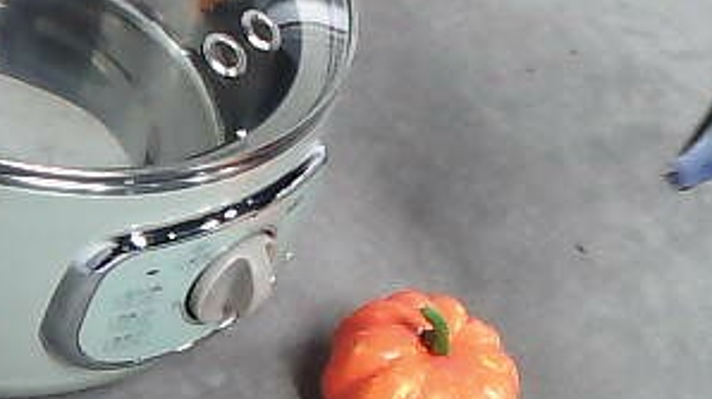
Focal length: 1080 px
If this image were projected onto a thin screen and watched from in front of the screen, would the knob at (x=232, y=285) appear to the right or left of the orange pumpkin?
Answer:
left
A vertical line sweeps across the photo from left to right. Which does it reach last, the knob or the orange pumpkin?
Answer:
the orange pumpkin
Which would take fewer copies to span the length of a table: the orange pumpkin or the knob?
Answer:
the orange pumpkin
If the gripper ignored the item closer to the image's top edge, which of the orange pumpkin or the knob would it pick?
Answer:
the orange pumpkin
